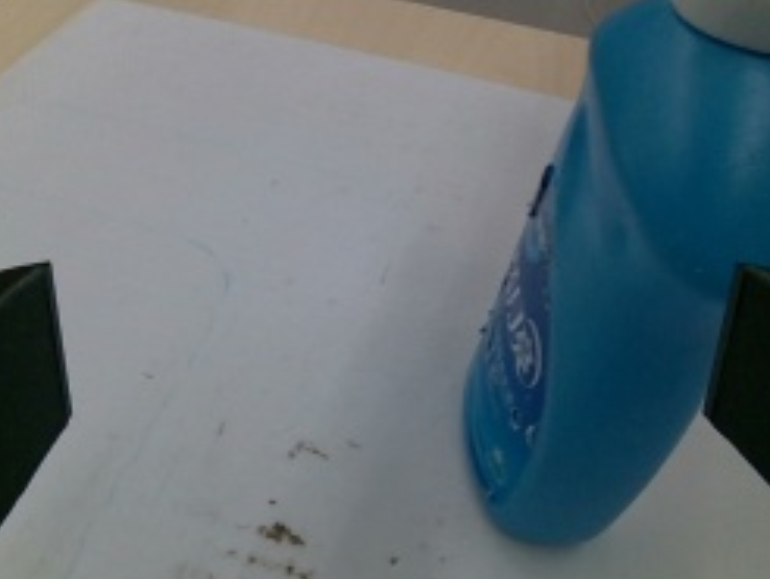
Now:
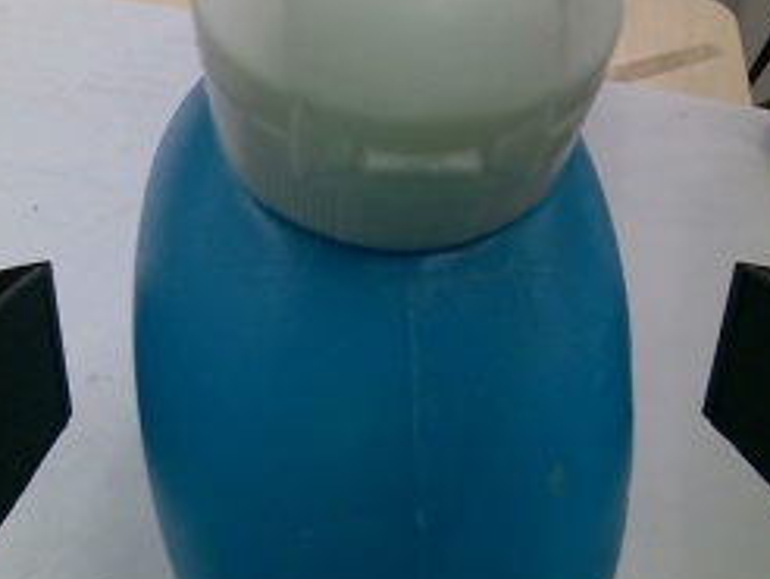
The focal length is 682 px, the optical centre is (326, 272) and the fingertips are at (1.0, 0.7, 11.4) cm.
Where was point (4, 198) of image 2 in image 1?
[249, 172]
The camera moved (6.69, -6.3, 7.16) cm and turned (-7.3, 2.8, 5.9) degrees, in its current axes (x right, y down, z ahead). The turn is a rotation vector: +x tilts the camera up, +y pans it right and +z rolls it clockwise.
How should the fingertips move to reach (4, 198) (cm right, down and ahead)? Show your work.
In image 1: (249, 172)
Lens distortion: small
With the camera's turn undone = (249, 172) rotated by (7.3, -2.8, -5.9) degrees = (198, 91)
Parallax in x = 198 - 4 = 194 px
Pixels from centre = 198 - 326 = -128 px
Depth = (focal length · move right - pixels from centre · move ahead) / parallax = (682 · 6.69 - (-128) · 7.16) / 194 = (4562.58 - (-916.48)) / 194 = 5479.06 / 194 = 28.2 cm
Right of the camera = (x - centre x) · depth / focal length = (4 - 326) · 28.2 / 682 = -13.3 cm
Down from the camera = (y - centre y) · depth / focal length = (198 - 272) · 28.2 / 682 = -3.1 cm
From the fingertips = (right, down, depth) - fingertips = (-13.3, -3.1, 28.2) - (1.0, 0.7, 11.4) = (-14.3, -3.8, 16.8) cm
Between the fingers? no
